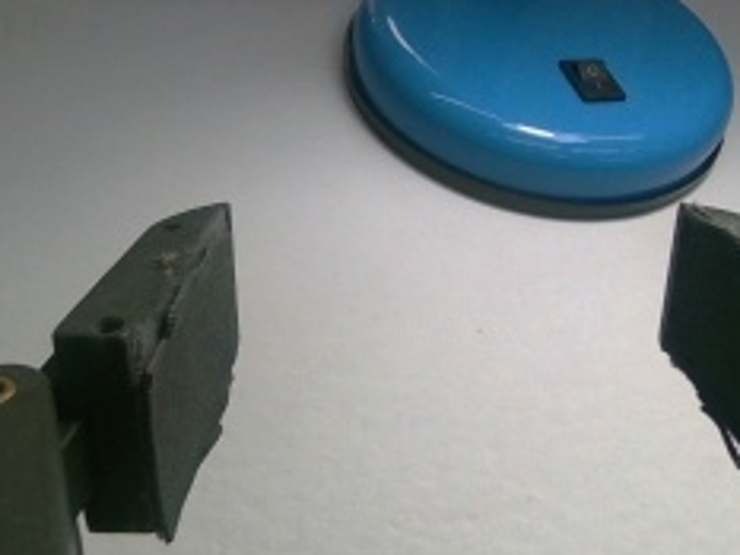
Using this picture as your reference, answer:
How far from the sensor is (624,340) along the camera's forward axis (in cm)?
18.8

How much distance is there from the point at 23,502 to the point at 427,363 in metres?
0.13

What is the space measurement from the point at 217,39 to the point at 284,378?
5.68 inches

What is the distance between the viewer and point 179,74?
23.7 centimetres

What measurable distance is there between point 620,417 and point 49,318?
14.4 centimetres

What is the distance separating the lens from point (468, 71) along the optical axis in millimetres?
219

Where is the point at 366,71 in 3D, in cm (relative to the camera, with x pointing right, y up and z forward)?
(-0.1, 6.9, 22.8)

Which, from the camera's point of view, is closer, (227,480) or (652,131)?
(227,480)

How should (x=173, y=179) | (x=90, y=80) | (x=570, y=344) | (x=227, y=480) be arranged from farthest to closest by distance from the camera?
(x=90, y=80) > (x=173, y=179) > (x=570, y=344) > (x=227, y=480)

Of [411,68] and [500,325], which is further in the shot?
[411,68]

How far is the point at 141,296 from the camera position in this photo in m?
0.07

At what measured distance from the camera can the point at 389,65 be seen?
0.725ft

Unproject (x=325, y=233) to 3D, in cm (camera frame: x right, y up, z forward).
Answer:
(-1.3, 1.3, 20.0)

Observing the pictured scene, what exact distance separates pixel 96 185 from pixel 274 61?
0.08m

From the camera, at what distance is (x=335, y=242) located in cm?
19.8

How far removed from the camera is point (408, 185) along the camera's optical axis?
0.22 meters

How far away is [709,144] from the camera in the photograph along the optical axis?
22.2 centimetres

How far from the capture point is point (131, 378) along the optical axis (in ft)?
0.22

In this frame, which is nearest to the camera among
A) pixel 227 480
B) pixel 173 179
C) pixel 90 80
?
pixel 227 480

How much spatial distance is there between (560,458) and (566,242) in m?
0.07

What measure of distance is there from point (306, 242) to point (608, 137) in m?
0.10

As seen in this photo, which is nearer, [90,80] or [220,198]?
[220,198]

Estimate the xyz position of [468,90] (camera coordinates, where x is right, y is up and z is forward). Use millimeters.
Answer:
(31, 59, 213)
